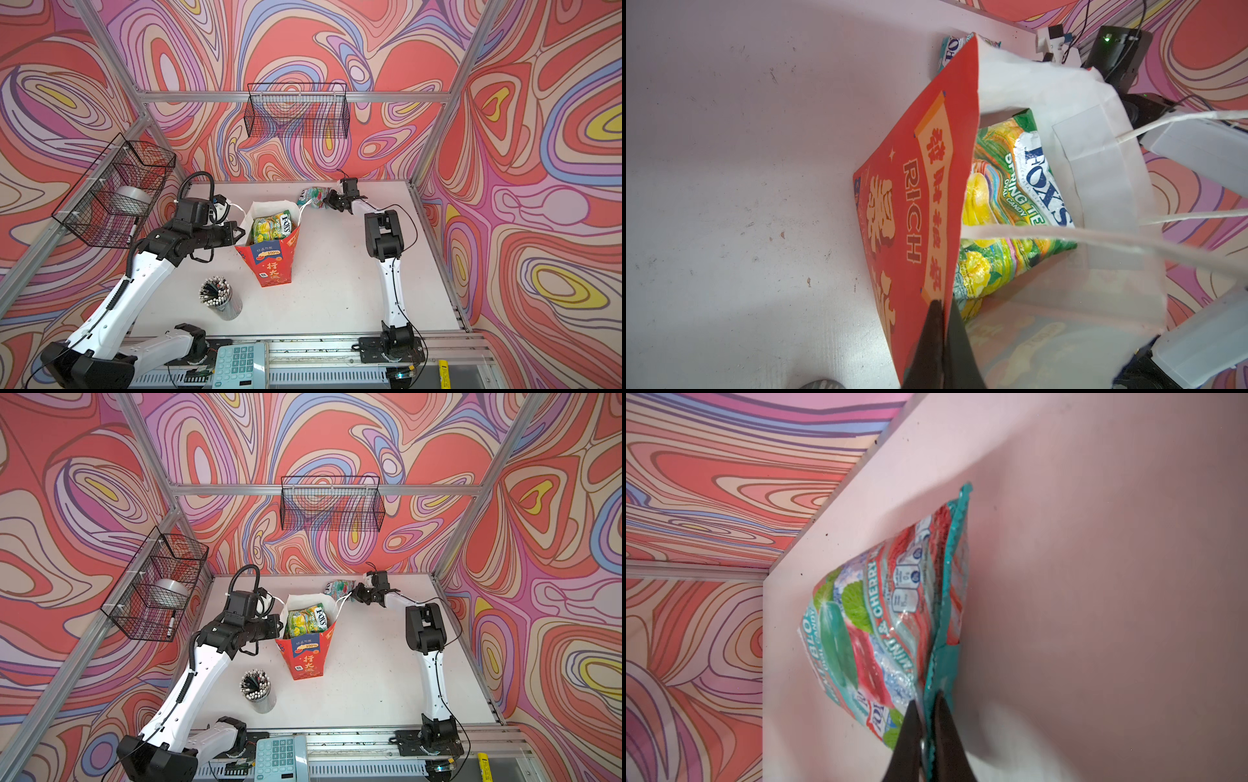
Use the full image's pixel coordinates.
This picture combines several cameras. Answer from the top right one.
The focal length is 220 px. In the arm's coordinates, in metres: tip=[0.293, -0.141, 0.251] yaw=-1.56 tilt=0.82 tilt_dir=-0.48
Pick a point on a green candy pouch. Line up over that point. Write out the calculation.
Green candy pouch: at (1005, 202)
Going straight down, the gripper lands at: (915, 304)
Gap right in the picture ≈ 0.080 m
Gap up in the picture ≈ 0.060 m
Picture right, in the arm's axes = (cos(yaw), sin(yaw)) = (cos(-1.56), sin(-1.56)) = (0.011, -1.000)
Picture up, in the arm's axes = (-sin(yaw), cos(yaw)) = (1.000, 0.011)
Move = gap right × picture right + gap up × picture up = 0.080 × (0.011, -1.000) + 0.060 × (1.000, 0.011) = (0.061, -0.079) m
Target = tip + move = (0.293, -0.141) + (0.061, -0.079) = (0.354, -0.220) m
Distance to move = √(0.061² + (-0.079)²) = 0.100 m
Lined up to begin with (within 0.02 m)? 0.100 ≥ 0.02, so no
